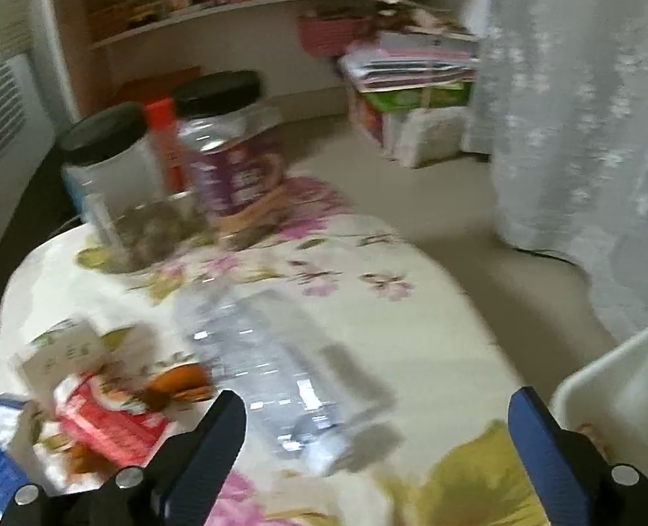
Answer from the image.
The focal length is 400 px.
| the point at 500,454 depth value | 9.2 inches. |
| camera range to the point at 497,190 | 33.0 inches. |
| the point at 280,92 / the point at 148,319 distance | 41.2 inches. |
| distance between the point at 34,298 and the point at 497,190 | 35.2 inches. |
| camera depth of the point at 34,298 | 15.5 inches. |
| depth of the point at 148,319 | 13.8 inches. |
